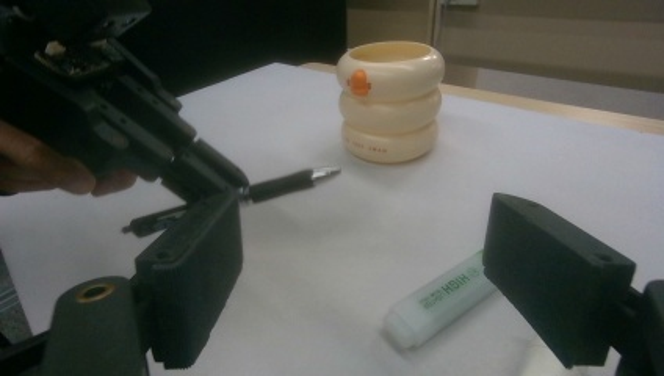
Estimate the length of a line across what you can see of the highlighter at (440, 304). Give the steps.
Actual size ≈ 2.3 cm
Endpoints: (427, 284), (451, 320)
Apparent size = √((451 − 427)² + (320 − 284)²) = 43 px
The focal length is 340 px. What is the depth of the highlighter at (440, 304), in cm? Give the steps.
Depth = focal length × actual size ÷ apparent size = 340 × 2.3 ÷ 43 = 18.2 cm
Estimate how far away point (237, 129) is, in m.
0.444
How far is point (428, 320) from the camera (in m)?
0.183
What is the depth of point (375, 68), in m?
0.293
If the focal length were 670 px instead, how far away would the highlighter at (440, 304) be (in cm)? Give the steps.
Depth = focal length × actual size ÷ apparent size = 670 × 2.3 ÷ 43 = 35.8 cm
